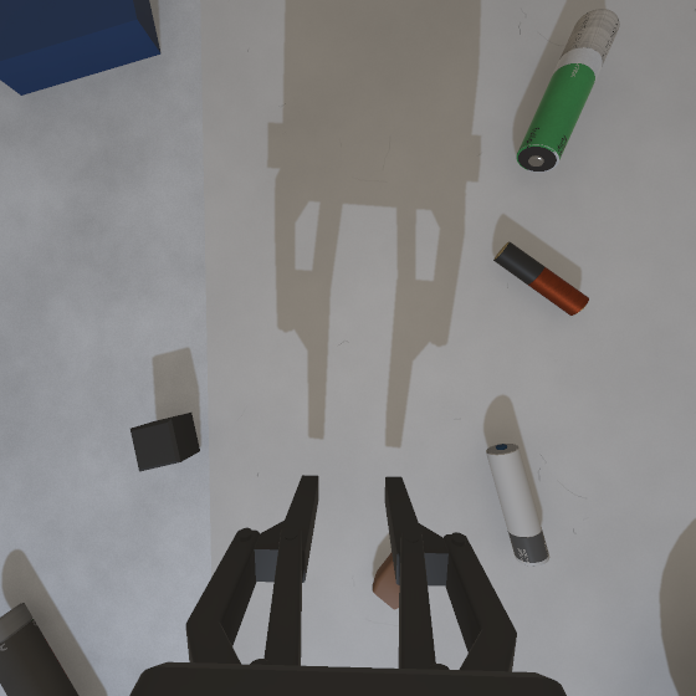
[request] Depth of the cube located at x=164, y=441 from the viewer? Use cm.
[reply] 15.2
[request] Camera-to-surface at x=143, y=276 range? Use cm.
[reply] 17.6
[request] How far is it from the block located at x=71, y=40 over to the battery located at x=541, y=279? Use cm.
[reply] 24.9
